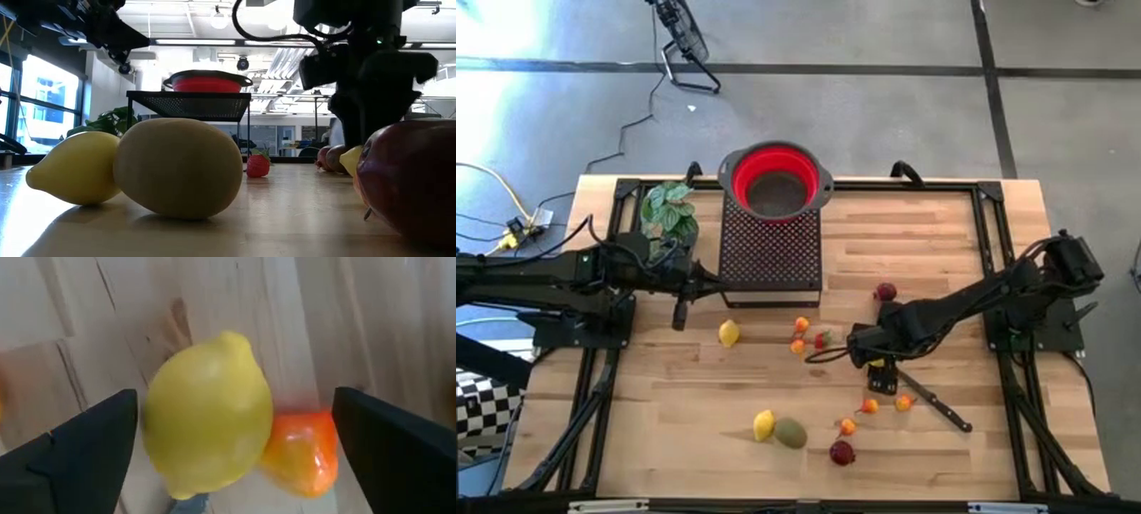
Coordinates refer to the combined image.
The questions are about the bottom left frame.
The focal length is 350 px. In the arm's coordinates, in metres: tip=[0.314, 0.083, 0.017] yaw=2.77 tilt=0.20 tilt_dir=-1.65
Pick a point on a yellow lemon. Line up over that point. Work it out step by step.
Yellow lemon: pixel (207, 413)
Where the gripper would land: (242, 401)
Offset right in the picture ~ -0.011 m
Offset up in the picture ~ -0.002 m
Picture right, in the arm's axes = (cos(yaw), sin(yaw)) = (cos(2.77), sin(2.77)) = (-0.932, 0.363)
Picture up, in the arm's axes = (-sin(yaw), cos(yaw)) = (-0.363, -0.932)
Move = offset right * picture right + offset up * picture up = -0.011 * (-0.932, 0.363) + (-0.002) * (-0.363, -0.932) = (0.011, -0.002) m
New position = tip + move = (0.314, 0.083) + (0.011, -0.002) = (0.325, 0.081) m
Distance to move = sqrt(0.011**2 + (-0.002)**2) = 0.011 m
Lined up already (within 0.02 m)? 0.011 < 0.02, so yes
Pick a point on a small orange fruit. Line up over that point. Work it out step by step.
Small orange fruit: pixel (300, 452)
Where the gripper would land: (242, 401)
Offset right in the picture ~ 0.021 m
Offset up in the picture ~ -0.022 m
Picture right, in the arm's axes = (cos(yaw), sin(yaw)) = (cos(2.77), sin(2.77)) = (-0.932, 0.363)
Picture up, in the arm's axes = (-sin(yaw), cos(yaw)) = (-0.363, -0.932)
Move = offset right * picture right + offset up * picture up = 0.021 * (-0.932, 0.363) + (-0.022) * (-0.363, -0.932) = (-0.012, 0.028) m
New position = tip + move = (0.314, 0.083) + (-0.012, 0.028) = (0.302, 0.111) m
Distance to move = sqrt((-0.012)**2 + 0.028**2) = 0.030 m
Lined up already (within 0.02 m)? 0.030 >= 0.02, so no
